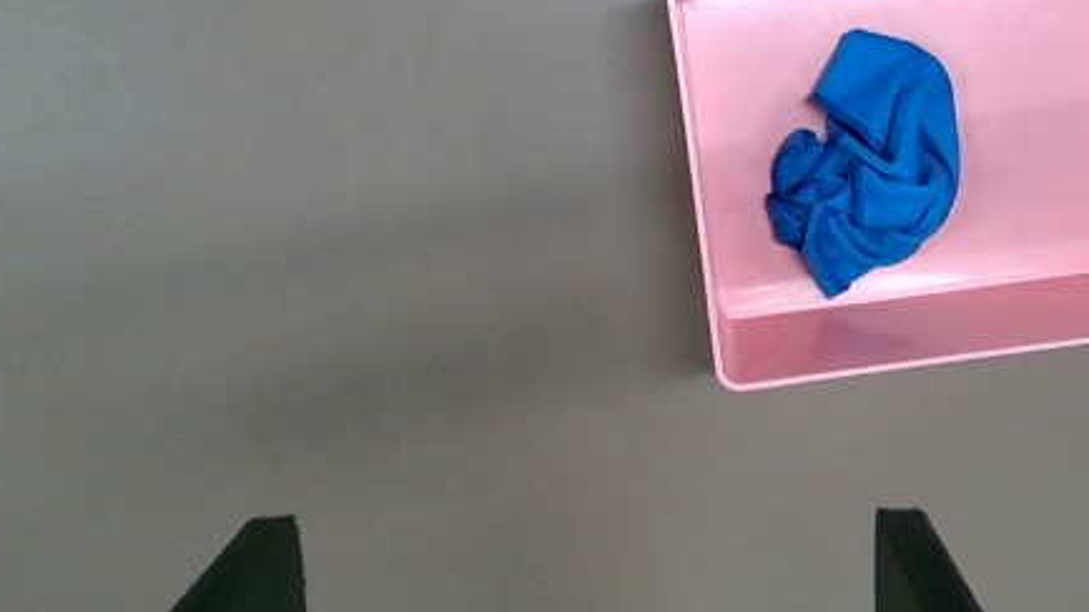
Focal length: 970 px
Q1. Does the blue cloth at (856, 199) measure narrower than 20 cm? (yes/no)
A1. yes

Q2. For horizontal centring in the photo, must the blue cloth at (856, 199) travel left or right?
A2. left

